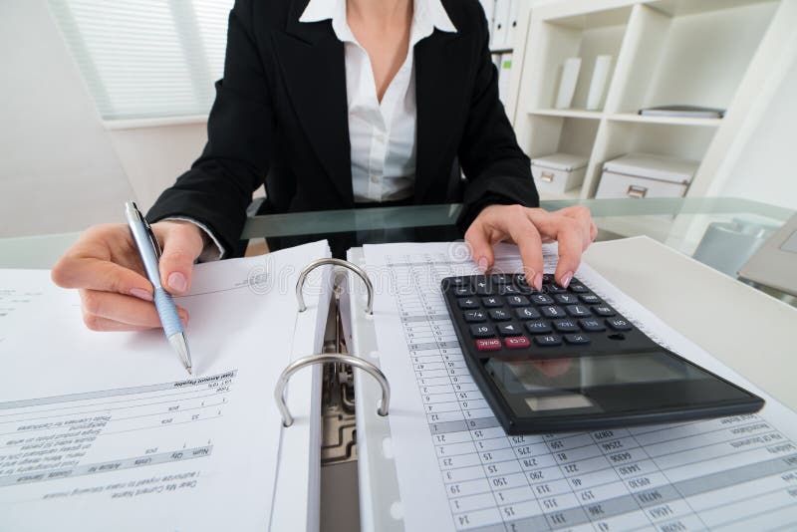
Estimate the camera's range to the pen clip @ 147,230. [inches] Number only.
9.9

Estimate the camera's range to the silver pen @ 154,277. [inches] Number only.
9.3

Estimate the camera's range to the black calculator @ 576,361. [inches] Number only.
7.7

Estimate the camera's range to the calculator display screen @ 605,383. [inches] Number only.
7.1

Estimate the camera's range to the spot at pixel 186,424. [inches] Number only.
6.9

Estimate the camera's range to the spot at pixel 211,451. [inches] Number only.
6.5

